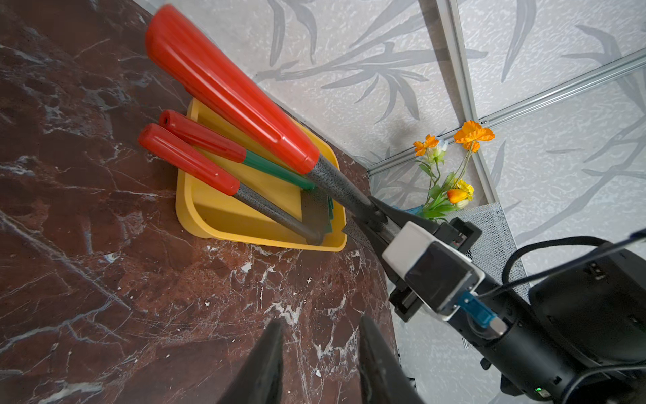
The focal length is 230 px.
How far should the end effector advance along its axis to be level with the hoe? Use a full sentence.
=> Only counting the approach direction, the hoe is forward of the fingertip plane by 2.8 in.
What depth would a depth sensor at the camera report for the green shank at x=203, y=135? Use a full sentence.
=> The green shank at x=203, y=135 is at a depth of 10.6 in.
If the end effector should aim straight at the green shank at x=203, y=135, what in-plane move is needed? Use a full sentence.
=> The horizontal and vertical correction to target the green shank at x=203, y=135 is 5.5 in left and 1.3 in up.
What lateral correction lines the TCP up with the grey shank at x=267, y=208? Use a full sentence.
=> The side offset from the fingertips to the grey shank at x=267, y=208 works out to 3.3 in left.
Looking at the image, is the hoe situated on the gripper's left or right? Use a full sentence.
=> Aligning the TCP with the hoe requires a shift to the left.
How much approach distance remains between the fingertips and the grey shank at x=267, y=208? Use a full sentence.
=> Along the gripper's pointing direction, the grey shank at x=267, y=208 lies ahead of the fingertips by 9.7 in.
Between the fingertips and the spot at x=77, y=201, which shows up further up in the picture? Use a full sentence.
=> In the picture, the spot at x=77, y=201 appears further up.
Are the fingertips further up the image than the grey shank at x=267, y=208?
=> No.
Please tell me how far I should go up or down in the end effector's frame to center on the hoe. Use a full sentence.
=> In the end effector frame, the vertical misalignment between the approach axis and the hoe is 3.3 in up.
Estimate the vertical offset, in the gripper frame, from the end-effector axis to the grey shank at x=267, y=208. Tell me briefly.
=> Shift 3.2 in down.
